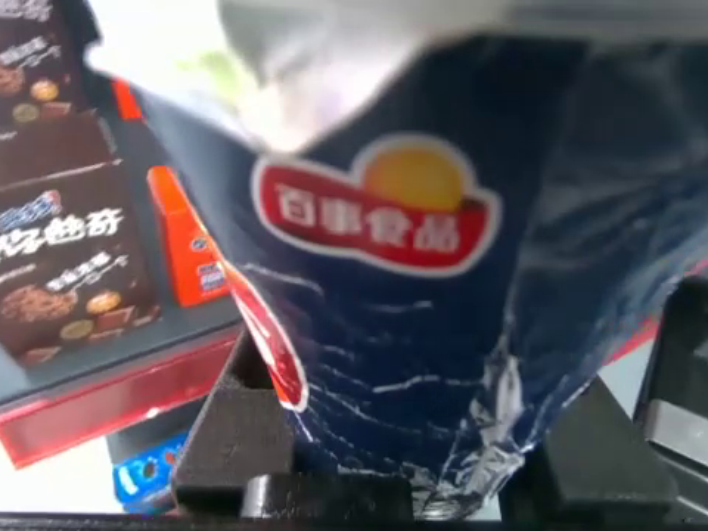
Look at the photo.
depth from camera for the spot at pixel <39, 409>
(in mm)

280 millimeters.

closer one? the spot at pixel <18, 396> / the spot at pixel <202, 311>

The spot at pixel <18, 396>.

How far does the camera sit from the spot at pixel <75, 428>? (in mm)

299 millimeters.

Which is closer to where the photo was taken from, the spot at pixel <22, 319> or the spot at pixel <127, 412>?

The spot at pixel <22, 319>.

Measure how far the spot at pixel <127, 412> and the spot at pixel <22, 319> are from each other. (in mm)

93 millimeters.

Tell me how far into the scene the spot at pixel <86, 385> sits, measured from the camera. (in mm)

293 millimeters.

How far is the spot at pixel <202, 311> located from the spot at pixel <39, 409>? (in mm)

111 millimeters.

How far from the spot at pixel <86, 385> is the spot at pixel <75, 428>? (in mm)

31 millimeters.

